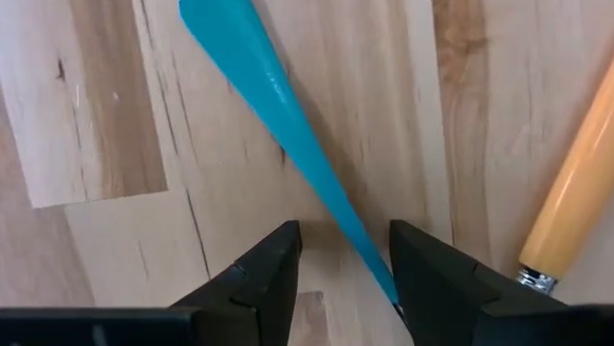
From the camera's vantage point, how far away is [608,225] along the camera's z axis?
104 mm

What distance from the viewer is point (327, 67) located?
0.100 meters

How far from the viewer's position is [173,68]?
101mm

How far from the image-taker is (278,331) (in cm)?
7.5

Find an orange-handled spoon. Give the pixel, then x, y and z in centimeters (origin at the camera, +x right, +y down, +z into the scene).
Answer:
(587, 165), at (8.2, -0.2, 9.7)

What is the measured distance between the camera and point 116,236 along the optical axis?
0.358 feet

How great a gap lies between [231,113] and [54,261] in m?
0.075

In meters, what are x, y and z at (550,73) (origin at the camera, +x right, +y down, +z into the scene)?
(0.071, -0.029, 0.098)

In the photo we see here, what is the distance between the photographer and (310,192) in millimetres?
105

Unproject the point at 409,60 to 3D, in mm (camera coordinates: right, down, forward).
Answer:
(30, -33, 99)

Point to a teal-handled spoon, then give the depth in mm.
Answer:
(271, 90), 99 mm

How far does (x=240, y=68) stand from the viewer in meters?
0.099

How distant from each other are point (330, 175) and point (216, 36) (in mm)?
51

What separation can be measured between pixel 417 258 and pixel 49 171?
0.365 feet

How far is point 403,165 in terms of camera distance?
0.339 ft

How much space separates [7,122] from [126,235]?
4.9 cm
